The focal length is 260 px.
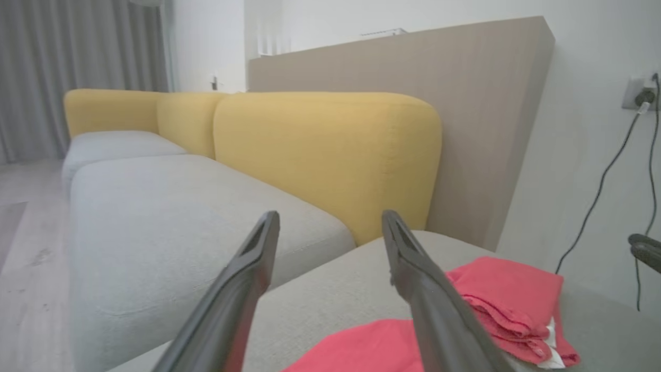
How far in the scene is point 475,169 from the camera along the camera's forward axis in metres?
0.789

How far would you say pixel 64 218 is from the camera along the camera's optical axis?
4.145 feet

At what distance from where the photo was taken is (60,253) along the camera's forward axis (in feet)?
3.248

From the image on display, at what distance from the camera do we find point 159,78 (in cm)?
288.8

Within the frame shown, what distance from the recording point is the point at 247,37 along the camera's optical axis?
162.6cm

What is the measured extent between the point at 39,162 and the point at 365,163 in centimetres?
309.1

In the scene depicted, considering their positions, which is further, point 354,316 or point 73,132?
point 73,132

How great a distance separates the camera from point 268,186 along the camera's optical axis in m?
0.908

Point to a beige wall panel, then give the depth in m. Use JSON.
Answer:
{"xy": [466, 91], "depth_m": 0.780}

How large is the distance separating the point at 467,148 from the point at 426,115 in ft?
0.619

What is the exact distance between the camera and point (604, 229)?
77.3 cm

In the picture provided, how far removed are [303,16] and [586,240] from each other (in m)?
1.790

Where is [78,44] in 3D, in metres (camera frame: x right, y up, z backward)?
(-2.390, 1.345, -2.357)

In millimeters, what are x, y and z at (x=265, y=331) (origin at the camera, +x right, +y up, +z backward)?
(-76, -169, -290)

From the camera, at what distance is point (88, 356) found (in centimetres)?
33.5

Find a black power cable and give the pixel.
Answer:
(598, 192)

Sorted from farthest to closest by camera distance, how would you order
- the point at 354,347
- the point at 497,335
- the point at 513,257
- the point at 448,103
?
the point at 513,257 → the point at 448,103 → the point at 497,335 → the point at 354,347

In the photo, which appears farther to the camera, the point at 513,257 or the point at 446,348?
the point at 513,257

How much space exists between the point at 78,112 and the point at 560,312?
2806mm
